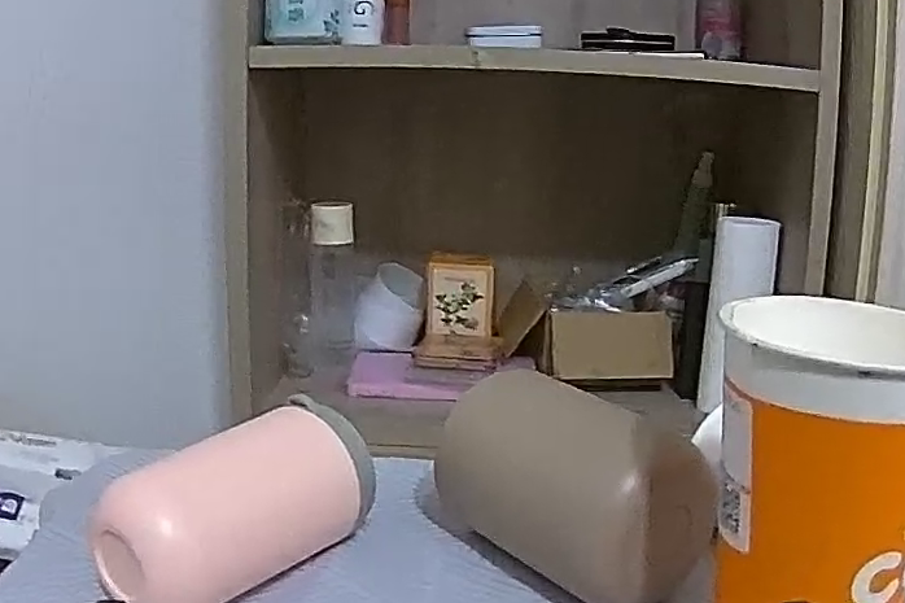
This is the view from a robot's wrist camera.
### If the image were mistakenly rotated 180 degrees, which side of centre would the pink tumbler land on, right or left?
right

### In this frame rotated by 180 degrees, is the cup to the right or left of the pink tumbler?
left

